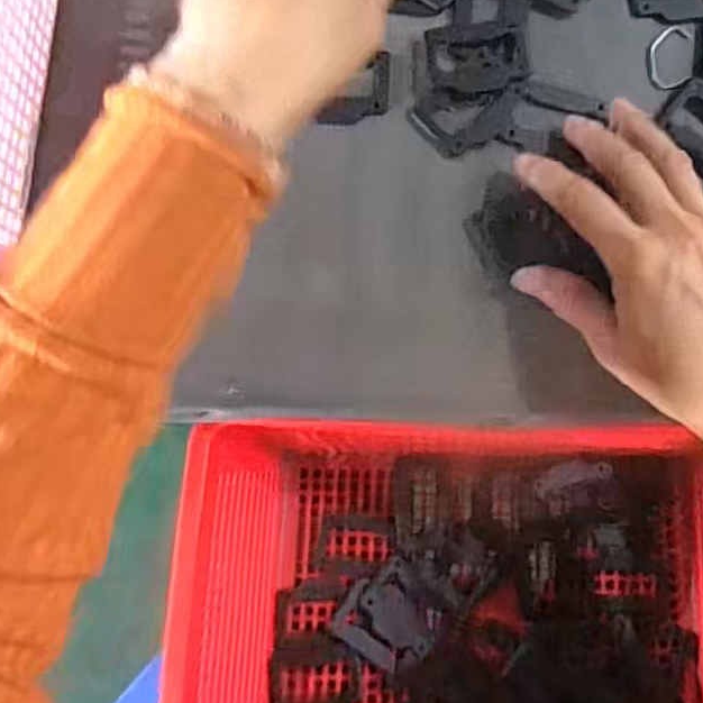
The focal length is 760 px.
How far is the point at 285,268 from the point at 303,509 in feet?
0.610

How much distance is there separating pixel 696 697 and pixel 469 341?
26.9 centimetres

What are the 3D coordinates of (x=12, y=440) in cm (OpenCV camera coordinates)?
(-9.7, 2.4, 24.8)

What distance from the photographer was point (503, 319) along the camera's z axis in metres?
0.349

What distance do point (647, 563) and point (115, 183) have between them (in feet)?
1.230

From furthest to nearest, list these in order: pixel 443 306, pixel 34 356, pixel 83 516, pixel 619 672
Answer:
pixel 619 672
pixel 443 306
pixel 83 516
pixel 34 356

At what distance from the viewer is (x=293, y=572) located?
0.487 meters

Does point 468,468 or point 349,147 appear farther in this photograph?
point 468,468

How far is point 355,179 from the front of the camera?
1.189ft

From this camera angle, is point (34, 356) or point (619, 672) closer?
point (34, 356)

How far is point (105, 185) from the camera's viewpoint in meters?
0.242

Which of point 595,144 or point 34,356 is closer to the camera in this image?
point 34,356

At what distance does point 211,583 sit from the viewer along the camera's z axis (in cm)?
40.6

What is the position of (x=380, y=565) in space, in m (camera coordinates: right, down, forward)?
(0.020, 0.124, 0.476)

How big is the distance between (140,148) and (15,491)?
10.8 cm

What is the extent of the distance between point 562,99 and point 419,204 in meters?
0.087

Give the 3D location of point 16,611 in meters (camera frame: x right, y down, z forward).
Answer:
(-0.101, 0.078, 0.271)

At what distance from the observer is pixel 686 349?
0.279m

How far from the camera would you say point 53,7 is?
0.379m

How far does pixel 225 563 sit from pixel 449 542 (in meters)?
0.133

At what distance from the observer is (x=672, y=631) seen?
0.453m

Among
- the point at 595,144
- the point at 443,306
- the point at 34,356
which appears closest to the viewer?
the point at 34,356

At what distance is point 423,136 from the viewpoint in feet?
1.180
